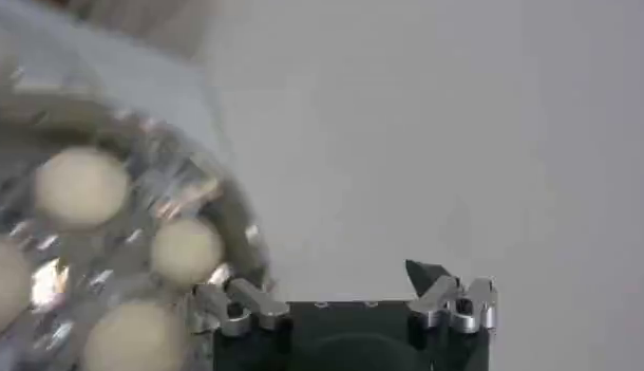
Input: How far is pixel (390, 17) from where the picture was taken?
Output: I'd estimate 51.4 centimetres.
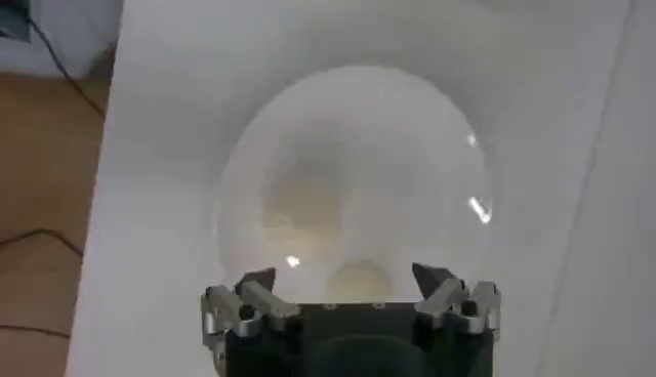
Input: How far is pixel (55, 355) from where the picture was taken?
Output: I'd estimate 87.8 centimetres.
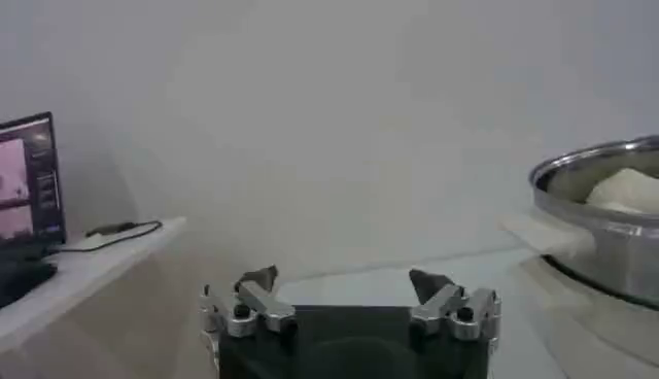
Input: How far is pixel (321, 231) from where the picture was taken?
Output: I'd estimate 72.3 centimetres.
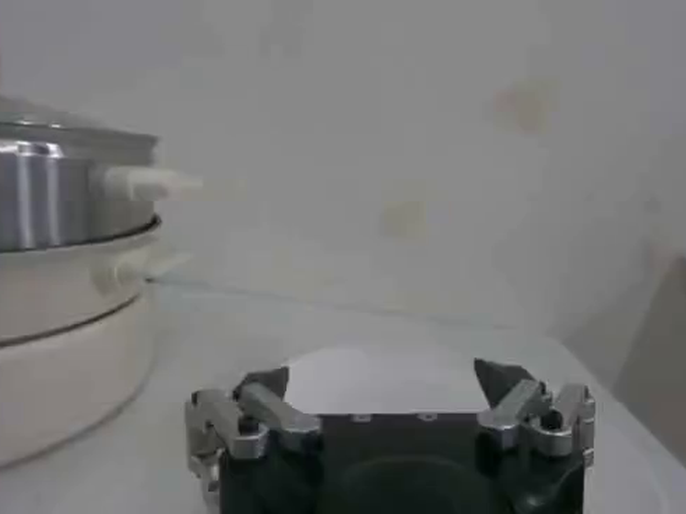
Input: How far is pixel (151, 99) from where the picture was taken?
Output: I'd estimate 64.7 centimetres.
